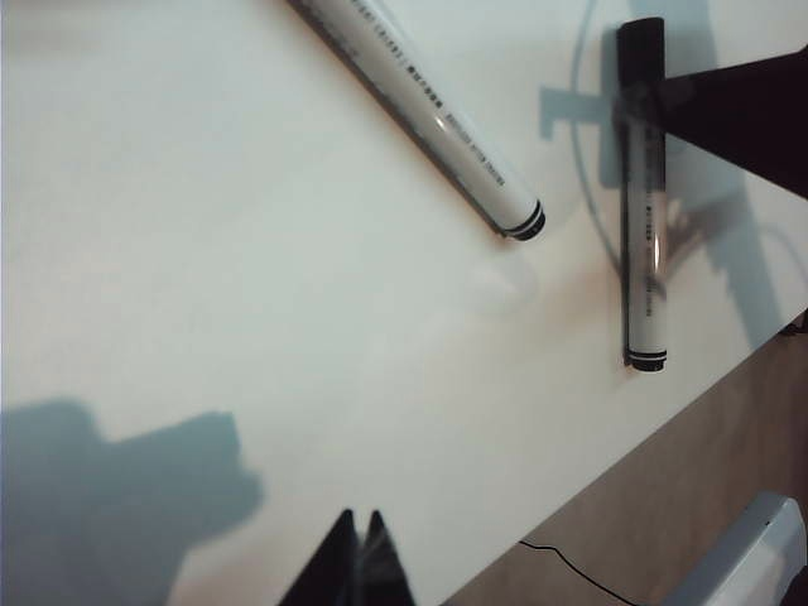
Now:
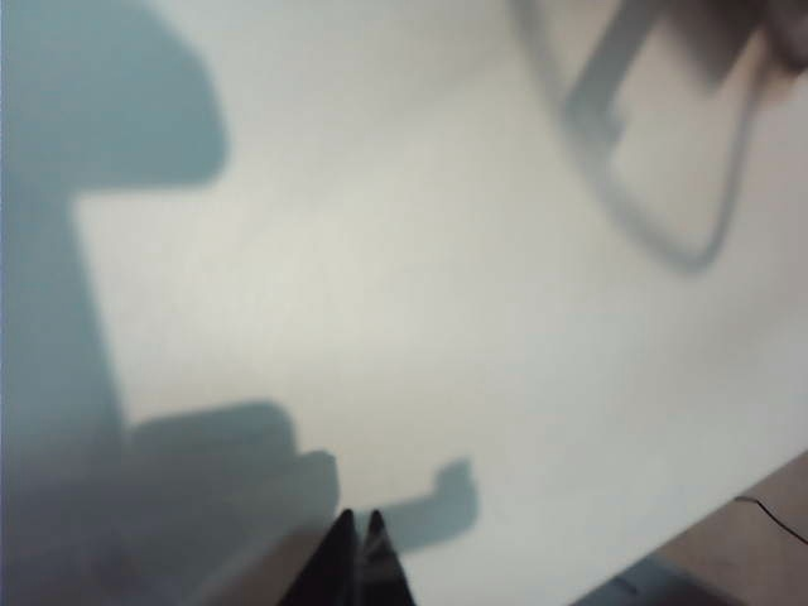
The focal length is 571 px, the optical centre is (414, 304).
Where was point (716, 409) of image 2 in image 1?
[469, 493]
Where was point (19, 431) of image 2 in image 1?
out of view
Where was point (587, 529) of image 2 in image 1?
out of view
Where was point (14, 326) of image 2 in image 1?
out of view
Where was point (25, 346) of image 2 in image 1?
out of view
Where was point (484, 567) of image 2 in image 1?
out of view
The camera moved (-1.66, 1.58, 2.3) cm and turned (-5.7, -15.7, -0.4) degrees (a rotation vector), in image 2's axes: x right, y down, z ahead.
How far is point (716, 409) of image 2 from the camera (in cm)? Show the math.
In image 1: (469, 493)
Lens distortion: small
Corrected for the turn = (469, 493) rotated by (5.7, 15.7, 0.4) degrees = (630, 443)
Parallax in x = 630 - 716 = -86 px
Pixels from centre = 630 - 414 = 216 px
Depth = (focal length * move right - pixels from centre * move ahead) / parallax = (571 * (-1.66) - 216 * 2.3) / (-86) = (-947.86 - 496.8) / (-86) = -1444.66 / (-86) = 16.8 cm
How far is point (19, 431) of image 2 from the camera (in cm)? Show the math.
In image 1: out of view, so can't triangulate
Depth by eye: about 9.6 cm
